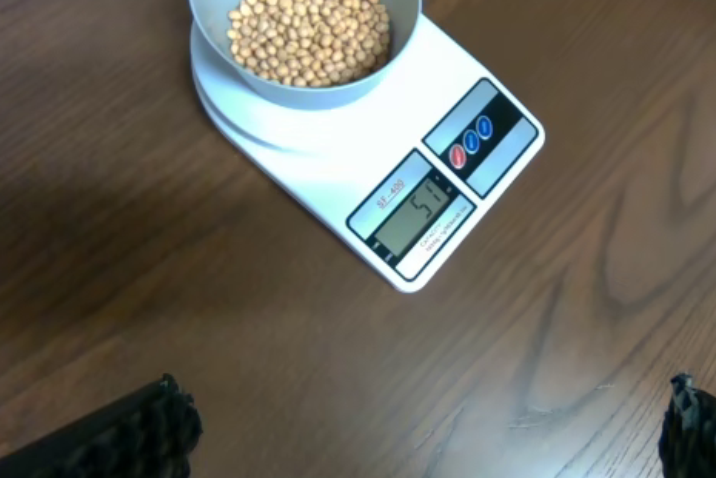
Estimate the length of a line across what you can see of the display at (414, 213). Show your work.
True size ≈ 5.0 cm
Opposite edges: (386, 245), (438, 188)
Size in pixels = √((438 - 386)² + (245 - 188)²) = 77 px
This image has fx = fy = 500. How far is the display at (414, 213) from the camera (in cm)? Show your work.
Distance from the camera = focal length · true size / size in pixels = 500 · 5.0 / 77 = 32.5 cm
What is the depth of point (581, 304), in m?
0.337
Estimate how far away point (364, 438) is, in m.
0.293
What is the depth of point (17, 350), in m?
0.272
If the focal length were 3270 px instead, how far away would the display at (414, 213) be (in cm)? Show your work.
Distance from the camera = focal length · true size / size in pixels = 3270 · 5.0 / 77 = 212.3 cm
